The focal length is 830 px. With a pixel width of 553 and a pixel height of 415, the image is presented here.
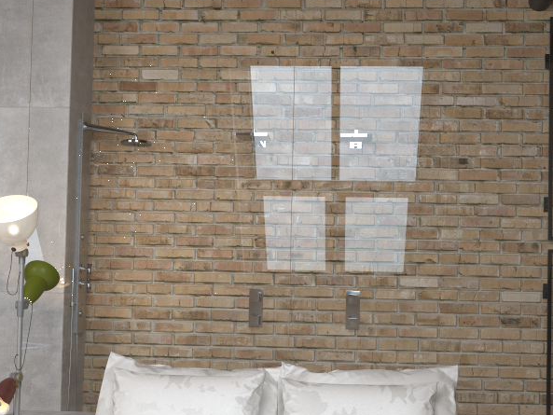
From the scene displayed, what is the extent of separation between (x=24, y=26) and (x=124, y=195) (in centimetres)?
151

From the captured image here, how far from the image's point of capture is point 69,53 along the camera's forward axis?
177 inches

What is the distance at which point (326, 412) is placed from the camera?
362cm

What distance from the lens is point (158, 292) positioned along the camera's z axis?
4.33 meters

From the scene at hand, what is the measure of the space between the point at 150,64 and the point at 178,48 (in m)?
0.17

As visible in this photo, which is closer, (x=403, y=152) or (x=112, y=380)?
(x=112, y=380)

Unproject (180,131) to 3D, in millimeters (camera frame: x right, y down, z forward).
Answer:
(-504, -400, 4398)

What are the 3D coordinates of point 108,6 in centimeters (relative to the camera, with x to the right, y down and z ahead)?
(-89, -107, 450)

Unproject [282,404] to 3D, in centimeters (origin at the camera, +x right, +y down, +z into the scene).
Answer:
(3, 94, 390)

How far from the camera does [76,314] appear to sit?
14.3 ft

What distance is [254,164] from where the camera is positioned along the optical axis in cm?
434

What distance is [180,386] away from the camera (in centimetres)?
374

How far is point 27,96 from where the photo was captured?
515cm

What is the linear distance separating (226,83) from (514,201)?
1.62 m

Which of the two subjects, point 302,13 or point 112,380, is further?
point 302,13

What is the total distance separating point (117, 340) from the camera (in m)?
4.32

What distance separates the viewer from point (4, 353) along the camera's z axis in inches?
197

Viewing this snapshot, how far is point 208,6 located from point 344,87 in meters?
0.84

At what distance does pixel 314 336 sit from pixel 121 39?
6.14ft

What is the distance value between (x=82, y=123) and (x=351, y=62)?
1.45 meters

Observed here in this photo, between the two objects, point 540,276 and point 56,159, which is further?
point 56,159
